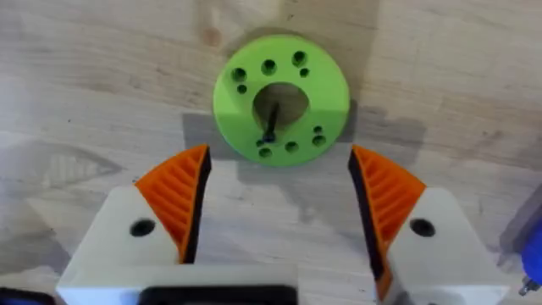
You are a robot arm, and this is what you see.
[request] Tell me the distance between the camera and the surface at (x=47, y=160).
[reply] Relative to the camera, the surface at (x=47, y=160) sits at a depth of 0.245 m.
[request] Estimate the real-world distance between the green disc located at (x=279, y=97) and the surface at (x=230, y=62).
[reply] Straight-line distance, the green disc located at (x=279, y=97) to the surface at (x=230, y=62): 0.044 m.
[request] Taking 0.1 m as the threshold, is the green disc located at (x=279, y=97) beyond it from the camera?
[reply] Yep
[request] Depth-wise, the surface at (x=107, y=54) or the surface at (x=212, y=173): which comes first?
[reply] Of the surface at (x=107, y=54) and the surface at (x=212, y=173), the lower depth value goes to the surface at (x=107, y=54).
